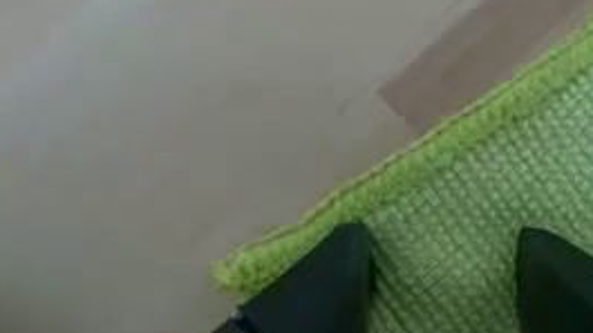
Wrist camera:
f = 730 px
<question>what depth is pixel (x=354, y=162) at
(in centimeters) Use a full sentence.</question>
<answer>The range from the camera to pixel (x=354, y=162) is 10.8 cm.</answer>
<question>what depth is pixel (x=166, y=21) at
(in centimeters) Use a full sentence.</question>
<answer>The range from the camera to pixel (x=166, y=21) is 11.6 cm.</answer>
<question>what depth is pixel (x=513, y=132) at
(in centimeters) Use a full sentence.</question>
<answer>The range from the camera to pixel (x=513, y=132) is 10.5 cm.</answer>
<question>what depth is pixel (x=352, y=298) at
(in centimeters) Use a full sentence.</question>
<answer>The range from the camera to pixel (x=352, y=298) is 8.6 cm.</answer>
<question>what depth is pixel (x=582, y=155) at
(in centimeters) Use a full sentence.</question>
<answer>The range from the camera to pixel (x=582, y=155) is 10.3 cm.</answer>
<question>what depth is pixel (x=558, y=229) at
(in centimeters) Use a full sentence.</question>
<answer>The range from the camera to pixel (x=558, y=229) is 10.3 cm.</answer>
